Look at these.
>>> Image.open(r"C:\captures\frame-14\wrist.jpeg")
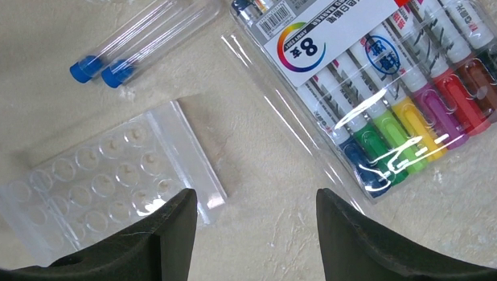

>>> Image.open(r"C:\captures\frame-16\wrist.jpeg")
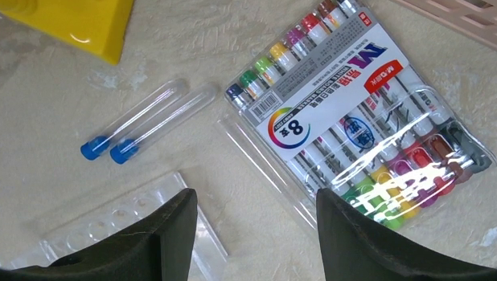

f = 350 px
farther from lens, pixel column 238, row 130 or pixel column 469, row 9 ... pixel column 238, row 130
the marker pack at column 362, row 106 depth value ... 208 millimetres
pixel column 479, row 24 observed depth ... 185 millimetres
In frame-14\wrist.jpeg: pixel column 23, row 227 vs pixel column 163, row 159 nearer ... pixel column 163, row 159
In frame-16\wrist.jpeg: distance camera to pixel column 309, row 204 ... 238 millimetres
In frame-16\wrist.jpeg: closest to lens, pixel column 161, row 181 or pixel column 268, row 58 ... pixel column 268, row 58
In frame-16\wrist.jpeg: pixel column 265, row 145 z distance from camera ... 221 millimetres
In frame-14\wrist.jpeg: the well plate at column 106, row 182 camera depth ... 251 millimetres
